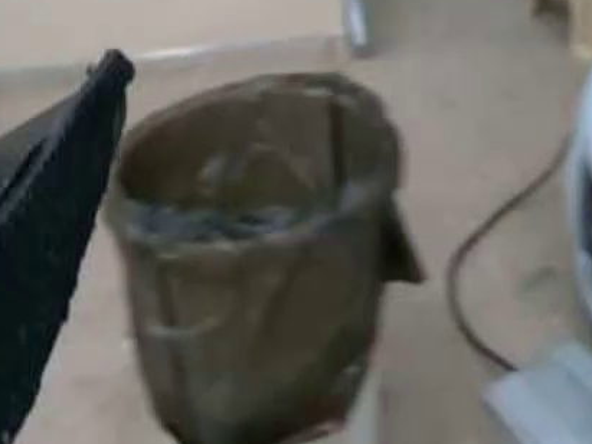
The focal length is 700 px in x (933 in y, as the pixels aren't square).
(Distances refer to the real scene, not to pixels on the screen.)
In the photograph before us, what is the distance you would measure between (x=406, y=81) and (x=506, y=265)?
0.55 meters

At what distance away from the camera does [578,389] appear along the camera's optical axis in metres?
0.66

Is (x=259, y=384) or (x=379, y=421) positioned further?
(x=379, y=421)

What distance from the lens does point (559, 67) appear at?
1.35 meters

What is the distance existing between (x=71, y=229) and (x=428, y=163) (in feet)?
3.47

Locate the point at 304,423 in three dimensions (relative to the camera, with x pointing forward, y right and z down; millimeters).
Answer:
(564, 9, 114)

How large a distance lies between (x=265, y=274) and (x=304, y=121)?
216mm

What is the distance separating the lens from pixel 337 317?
550mm

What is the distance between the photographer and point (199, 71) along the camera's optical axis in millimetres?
1528

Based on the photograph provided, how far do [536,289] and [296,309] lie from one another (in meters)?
0.44

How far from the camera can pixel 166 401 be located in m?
0.58

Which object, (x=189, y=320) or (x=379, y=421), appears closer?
(x=189, y=320)

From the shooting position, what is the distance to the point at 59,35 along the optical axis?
1590mm

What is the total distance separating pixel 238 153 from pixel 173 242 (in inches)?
8.88

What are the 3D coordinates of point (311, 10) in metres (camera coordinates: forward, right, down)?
(1.579, 0.037, -0.360)

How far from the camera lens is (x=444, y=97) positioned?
1.30 m

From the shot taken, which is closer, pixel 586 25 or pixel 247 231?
pixel 247 231

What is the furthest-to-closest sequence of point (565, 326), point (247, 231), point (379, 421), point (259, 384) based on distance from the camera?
point (565, 326)
point (379, 421)
point (259, 384)
point (247, 231)

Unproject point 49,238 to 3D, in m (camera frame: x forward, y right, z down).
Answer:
(0.092, -0.030, 0.001)

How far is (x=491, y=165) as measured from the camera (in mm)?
1099

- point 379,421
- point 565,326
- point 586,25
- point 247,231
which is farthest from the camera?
point 586,25

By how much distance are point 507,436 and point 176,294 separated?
32.2cm

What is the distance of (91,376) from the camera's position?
2.786ft
